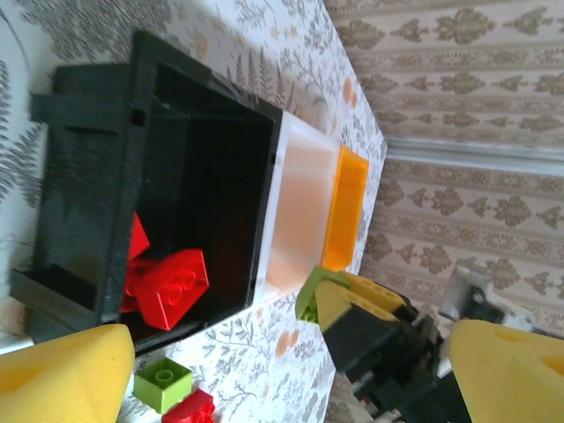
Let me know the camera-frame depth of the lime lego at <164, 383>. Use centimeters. 26.2 cm.
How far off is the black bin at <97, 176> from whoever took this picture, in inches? 6.1 in.
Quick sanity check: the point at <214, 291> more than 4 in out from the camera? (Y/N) Y.
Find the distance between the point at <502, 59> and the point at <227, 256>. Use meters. 0.481 m.
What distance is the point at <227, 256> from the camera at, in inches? 9.7 in.
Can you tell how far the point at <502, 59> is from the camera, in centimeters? 47.5 cm.
